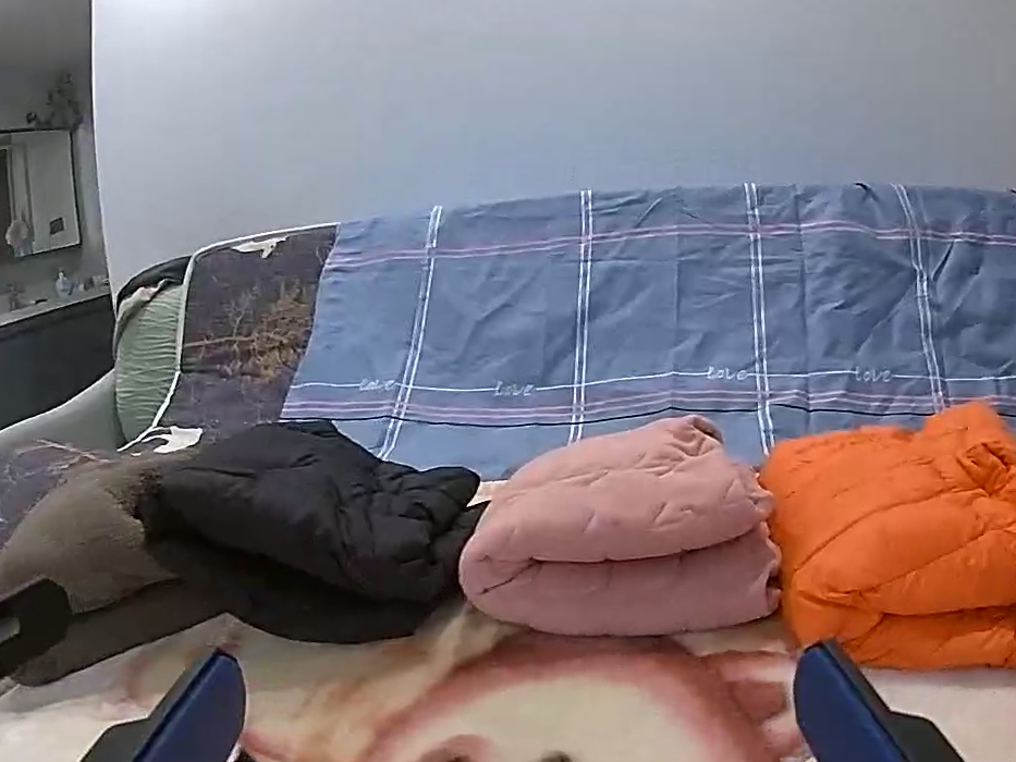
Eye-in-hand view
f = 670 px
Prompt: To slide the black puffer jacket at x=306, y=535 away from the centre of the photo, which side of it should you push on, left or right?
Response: right

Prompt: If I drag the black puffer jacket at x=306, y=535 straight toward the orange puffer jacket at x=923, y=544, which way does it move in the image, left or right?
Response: right

